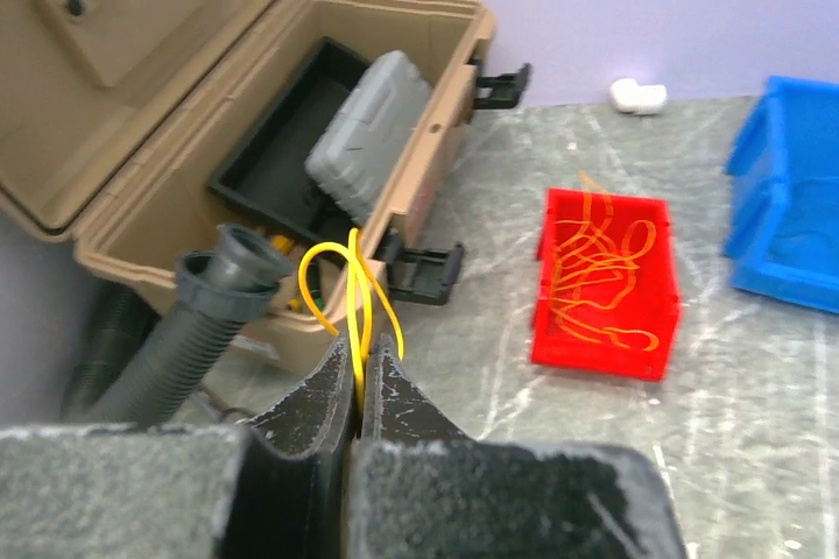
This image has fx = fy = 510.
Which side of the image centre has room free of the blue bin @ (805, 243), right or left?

left

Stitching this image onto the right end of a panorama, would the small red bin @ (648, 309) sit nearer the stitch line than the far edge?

no

